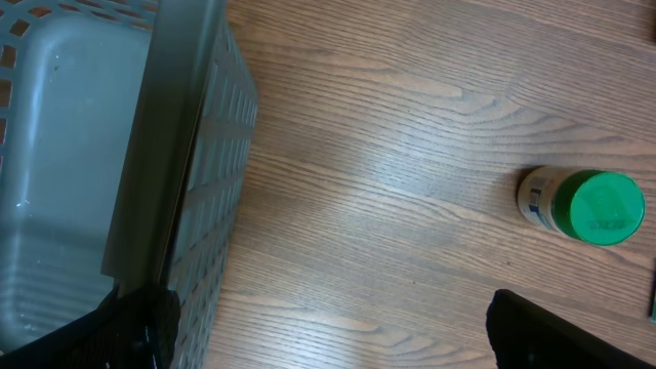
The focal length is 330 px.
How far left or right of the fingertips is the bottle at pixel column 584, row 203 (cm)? 22.1 centimeters right, approximately.
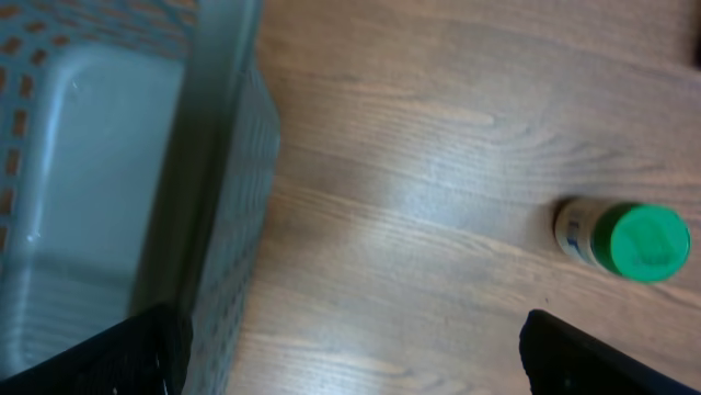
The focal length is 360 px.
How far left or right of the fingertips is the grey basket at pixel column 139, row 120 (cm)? 22.1 centimeters left, approximately.
